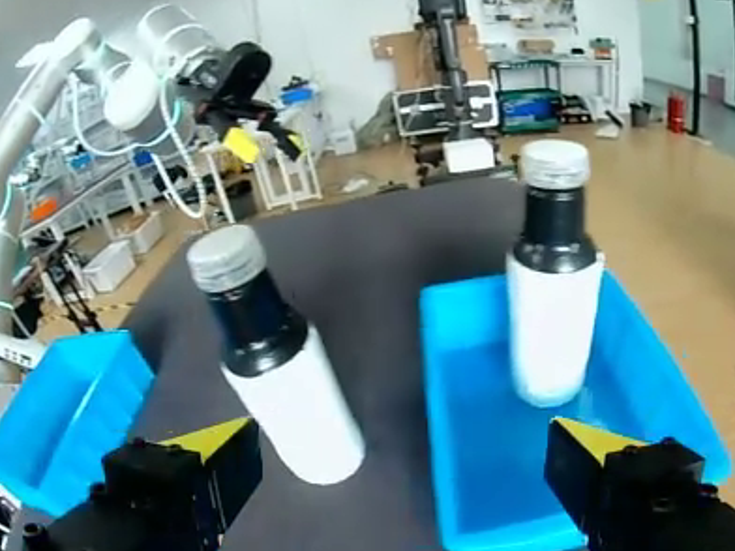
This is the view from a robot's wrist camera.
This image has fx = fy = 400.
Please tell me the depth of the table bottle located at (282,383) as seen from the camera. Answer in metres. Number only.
0.218
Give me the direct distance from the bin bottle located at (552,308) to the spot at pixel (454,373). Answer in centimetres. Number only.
13.5
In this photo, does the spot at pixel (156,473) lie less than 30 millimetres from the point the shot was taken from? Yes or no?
No
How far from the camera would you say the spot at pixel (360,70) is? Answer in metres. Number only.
3.785
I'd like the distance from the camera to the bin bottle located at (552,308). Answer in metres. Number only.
0.231
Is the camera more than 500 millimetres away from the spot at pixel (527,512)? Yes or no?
No
